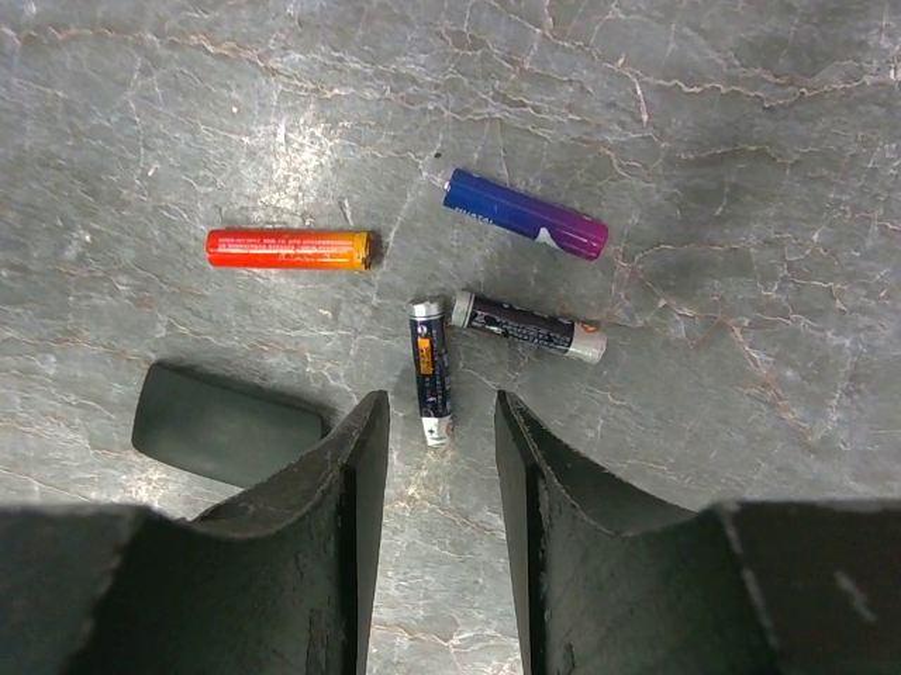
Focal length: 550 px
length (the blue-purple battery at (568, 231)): 43 mm
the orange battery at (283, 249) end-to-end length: 43 mm
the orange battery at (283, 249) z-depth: 143 mm
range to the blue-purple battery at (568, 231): 139 mm
